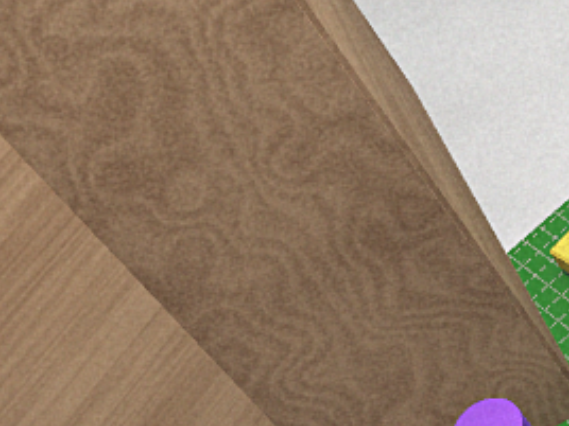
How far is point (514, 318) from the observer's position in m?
0.72

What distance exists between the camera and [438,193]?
2.192 ft

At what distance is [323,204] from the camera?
651mm

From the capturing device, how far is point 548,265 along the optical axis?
870mm

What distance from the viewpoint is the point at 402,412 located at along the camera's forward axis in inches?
29.44

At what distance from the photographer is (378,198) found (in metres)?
0.66

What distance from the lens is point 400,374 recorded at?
730 mm

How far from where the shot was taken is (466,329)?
2.359ft

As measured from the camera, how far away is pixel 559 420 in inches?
30.49
